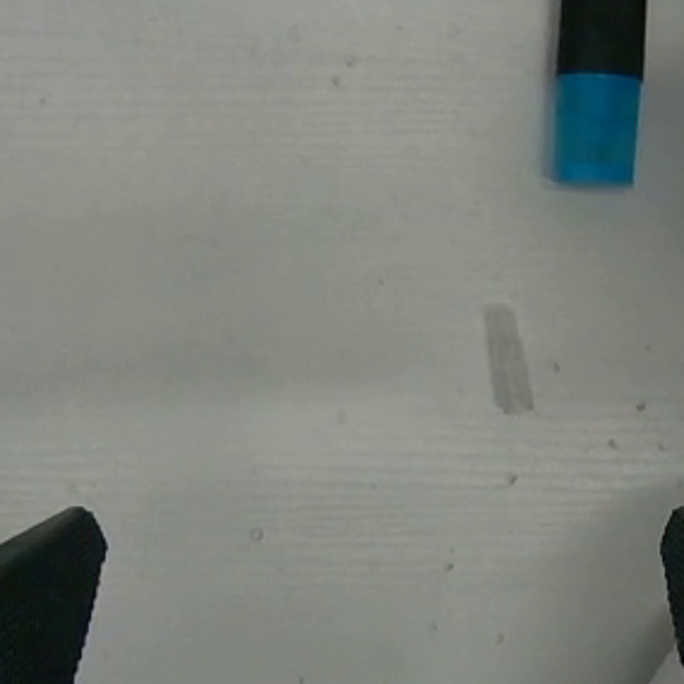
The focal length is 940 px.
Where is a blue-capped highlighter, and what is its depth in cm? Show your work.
Location: (598, 3)
Edge pixels: (560, 8), (644, 12)
Apparent span = √((644 − 560)² + (12 − 8)²) = 84 px
Physical span ≈ 2.6 cm
Distance from the camera = focal length × physical span ÷ apparent span = 940 × 2.6 ÷ 84 = 29.1 cm
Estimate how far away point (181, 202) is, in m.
0.283
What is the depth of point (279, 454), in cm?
30.1
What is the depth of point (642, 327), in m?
0.315
